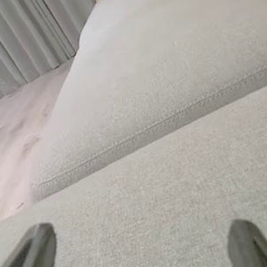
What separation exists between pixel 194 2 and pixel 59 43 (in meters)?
2.96

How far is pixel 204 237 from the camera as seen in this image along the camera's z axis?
0.26m

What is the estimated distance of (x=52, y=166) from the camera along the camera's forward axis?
66.0 cm

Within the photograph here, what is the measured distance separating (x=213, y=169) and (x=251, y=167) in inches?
1.29

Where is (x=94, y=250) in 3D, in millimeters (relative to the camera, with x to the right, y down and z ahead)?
(-28, 85, 305)

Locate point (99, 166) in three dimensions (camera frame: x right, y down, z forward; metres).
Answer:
(-0.050, 0.048, 0.624)

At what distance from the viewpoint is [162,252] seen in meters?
0.27

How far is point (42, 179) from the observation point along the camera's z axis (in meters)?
0.66

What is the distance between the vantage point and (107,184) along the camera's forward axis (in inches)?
15.95

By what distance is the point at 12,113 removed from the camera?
3.12 metres

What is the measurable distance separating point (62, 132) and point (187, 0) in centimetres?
51.3

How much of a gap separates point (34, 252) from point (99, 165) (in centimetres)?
53.0

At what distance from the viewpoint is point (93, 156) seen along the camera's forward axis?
2.054ft

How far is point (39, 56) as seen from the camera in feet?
12.63

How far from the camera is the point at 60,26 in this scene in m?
3.76

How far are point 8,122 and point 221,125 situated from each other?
2.69 meters

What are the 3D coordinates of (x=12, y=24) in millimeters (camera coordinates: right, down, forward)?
(-1006, -889, 3758)
